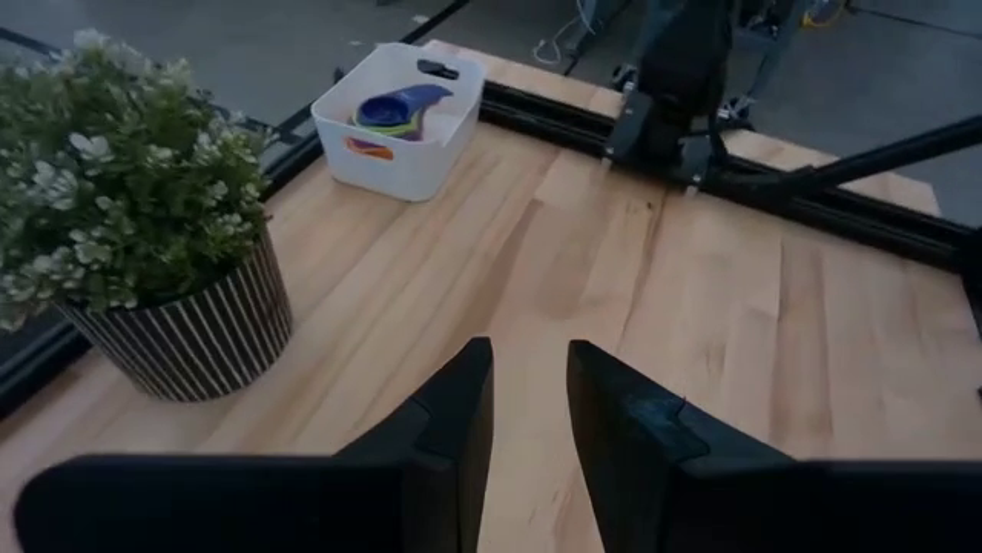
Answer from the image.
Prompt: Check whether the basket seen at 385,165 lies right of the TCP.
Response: no

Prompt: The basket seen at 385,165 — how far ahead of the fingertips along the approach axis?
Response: 427 mm

